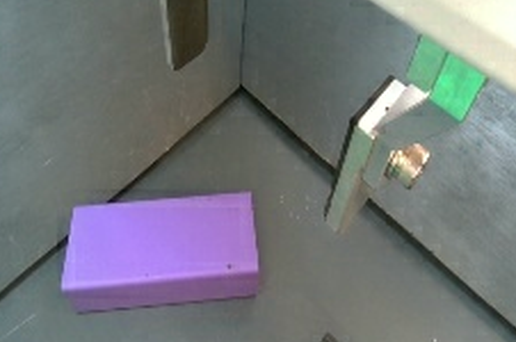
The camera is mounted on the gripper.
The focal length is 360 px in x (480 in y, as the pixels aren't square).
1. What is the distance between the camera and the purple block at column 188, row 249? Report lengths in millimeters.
282
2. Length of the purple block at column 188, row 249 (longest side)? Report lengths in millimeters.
146
